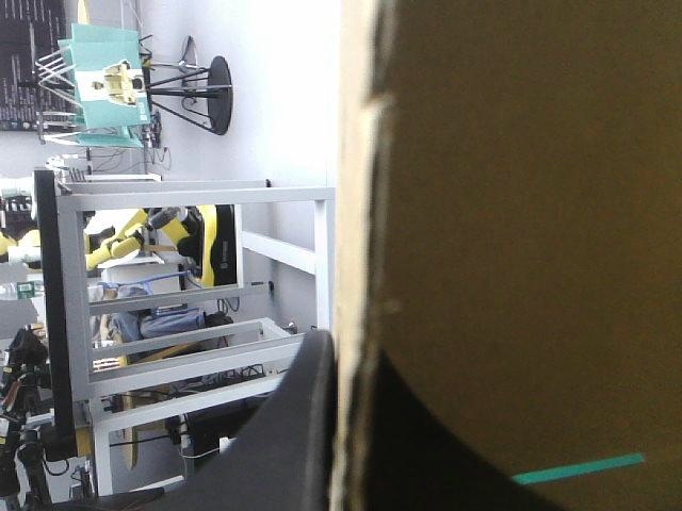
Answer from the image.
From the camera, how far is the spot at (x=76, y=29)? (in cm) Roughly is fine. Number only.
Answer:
279
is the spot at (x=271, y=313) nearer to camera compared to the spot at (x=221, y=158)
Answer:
yes
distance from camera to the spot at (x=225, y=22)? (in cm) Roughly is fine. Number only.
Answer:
319
